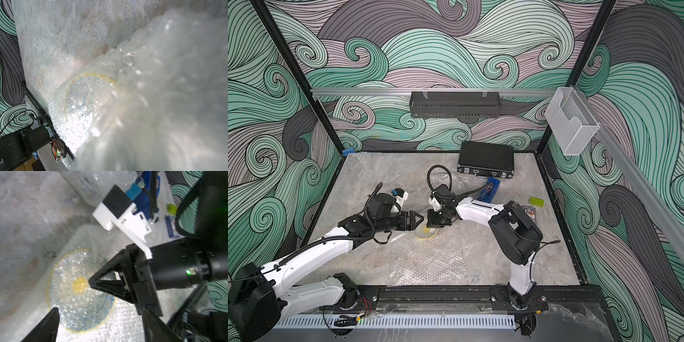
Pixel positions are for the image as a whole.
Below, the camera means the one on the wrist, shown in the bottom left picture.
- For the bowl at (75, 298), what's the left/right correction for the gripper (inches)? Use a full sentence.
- Seen from the wrist camera, the bowl at (75, 298) is offset from the fingertips by 1.6 inches left.
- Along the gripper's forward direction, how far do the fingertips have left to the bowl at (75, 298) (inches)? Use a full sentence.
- Only counting the approach direction, the bowl at (75, 298) is forward of the fingertip plane by 2.3 inches.
